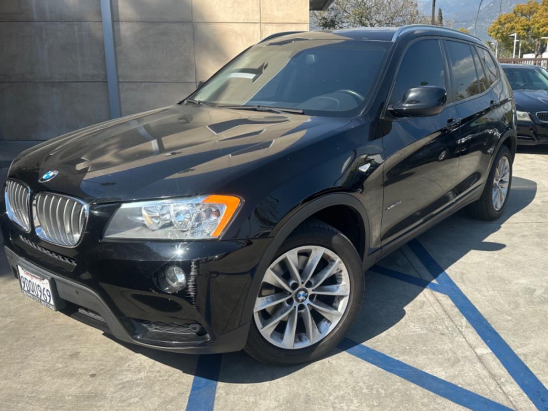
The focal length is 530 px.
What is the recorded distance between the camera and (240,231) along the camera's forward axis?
2420mm

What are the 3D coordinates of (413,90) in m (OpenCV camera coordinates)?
(0.89, -0.73, 3.32)

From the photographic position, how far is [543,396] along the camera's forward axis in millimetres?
2676

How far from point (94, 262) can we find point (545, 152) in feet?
31.8

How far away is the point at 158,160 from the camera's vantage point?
106 inches

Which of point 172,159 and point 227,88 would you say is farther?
point 227,88

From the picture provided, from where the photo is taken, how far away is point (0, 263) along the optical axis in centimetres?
450

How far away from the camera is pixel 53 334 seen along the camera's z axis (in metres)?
3.38

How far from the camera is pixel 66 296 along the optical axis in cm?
266

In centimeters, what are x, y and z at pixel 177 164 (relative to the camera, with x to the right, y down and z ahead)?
(-47, -20, 262)

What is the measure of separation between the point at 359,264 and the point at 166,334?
1.15 m

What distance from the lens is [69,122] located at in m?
10.8

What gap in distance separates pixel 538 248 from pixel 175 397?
11.6ft

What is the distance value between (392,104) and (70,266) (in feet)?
7.10

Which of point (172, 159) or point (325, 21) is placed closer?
point (172, 159)

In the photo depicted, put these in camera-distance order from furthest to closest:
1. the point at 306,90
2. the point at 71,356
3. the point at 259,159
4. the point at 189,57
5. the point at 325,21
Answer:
the point at 325,21 → the point at 189,57 → the point at 306,90 → the point at 71,356 → the point at 259,159

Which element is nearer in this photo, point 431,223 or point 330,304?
point 330,304

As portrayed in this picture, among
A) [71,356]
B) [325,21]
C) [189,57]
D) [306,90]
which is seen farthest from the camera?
[325,21]

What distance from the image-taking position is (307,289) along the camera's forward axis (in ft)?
9.38

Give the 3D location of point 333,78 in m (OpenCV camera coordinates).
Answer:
(0.42, -0.90, 3.67)

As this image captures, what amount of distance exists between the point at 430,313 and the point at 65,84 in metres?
9.25

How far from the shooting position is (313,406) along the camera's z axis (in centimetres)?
265

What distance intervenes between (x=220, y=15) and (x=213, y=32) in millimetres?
370
